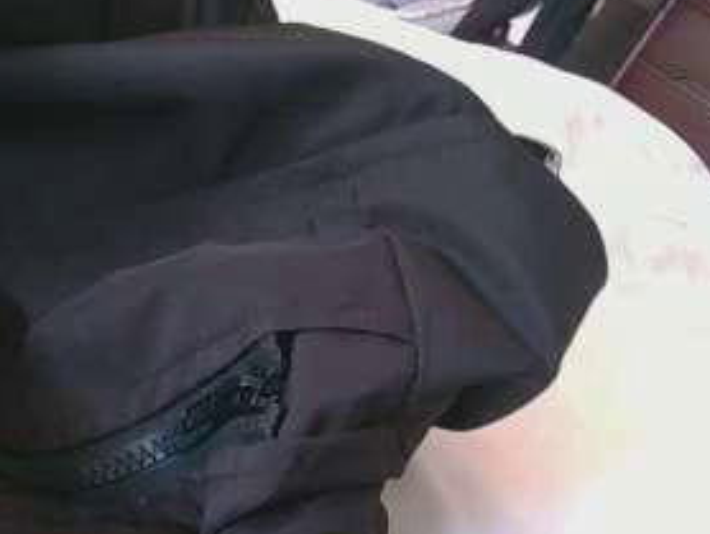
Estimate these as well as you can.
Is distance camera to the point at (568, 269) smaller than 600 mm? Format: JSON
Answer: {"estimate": true}
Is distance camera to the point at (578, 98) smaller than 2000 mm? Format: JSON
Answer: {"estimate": true}
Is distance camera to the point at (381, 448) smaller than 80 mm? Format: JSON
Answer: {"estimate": false}
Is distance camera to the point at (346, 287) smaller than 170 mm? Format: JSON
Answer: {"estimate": false}
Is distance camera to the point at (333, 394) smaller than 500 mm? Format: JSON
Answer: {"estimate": true}
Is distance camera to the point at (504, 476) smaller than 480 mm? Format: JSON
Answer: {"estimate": true}
